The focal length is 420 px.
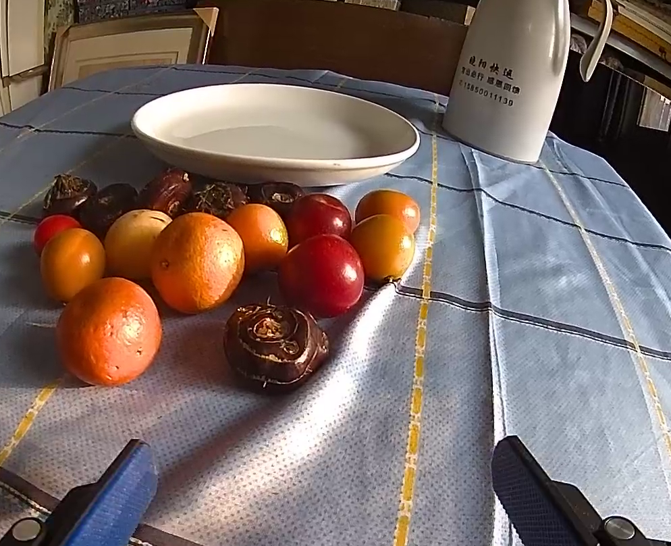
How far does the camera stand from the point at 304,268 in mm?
192

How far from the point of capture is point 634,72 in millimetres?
1019

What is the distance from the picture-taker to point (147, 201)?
0.22 m

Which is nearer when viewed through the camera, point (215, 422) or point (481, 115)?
point (215, 422)

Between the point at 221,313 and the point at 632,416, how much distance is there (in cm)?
22.7

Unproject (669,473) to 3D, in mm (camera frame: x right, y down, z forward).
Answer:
(176, 96, 145)

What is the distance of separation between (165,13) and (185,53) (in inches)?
8.28

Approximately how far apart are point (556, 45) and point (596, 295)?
32.9 centimetres

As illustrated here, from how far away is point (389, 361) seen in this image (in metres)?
0.19

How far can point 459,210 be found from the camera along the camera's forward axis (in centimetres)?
32.6

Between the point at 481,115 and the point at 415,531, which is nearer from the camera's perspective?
the point at 415,531

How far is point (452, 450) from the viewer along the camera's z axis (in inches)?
5.95

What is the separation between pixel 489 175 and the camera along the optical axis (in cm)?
40.7

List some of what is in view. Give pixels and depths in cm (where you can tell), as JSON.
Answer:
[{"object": "white plate", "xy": [203, 135], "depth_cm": 37.2}, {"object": "dark water chestnut", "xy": [275, 346]}, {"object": "tabletop", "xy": [561, 338], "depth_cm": 21.9}, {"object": "white thermos jug", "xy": [517, 54], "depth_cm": 40.7}, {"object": "red plum", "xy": [323, 275], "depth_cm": 19.0}, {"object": "small yellow-orange fruit", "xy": [382, 246], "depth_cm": 22.0}]

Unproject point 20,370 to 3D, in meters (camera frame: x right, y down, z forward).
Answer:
(-0.144, 0.040, 0.146)

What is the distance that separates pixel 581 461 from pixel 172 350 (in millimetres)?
194

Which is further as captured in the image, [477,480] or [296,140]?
[296,140]

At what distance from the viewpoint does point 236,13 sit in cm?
111.7
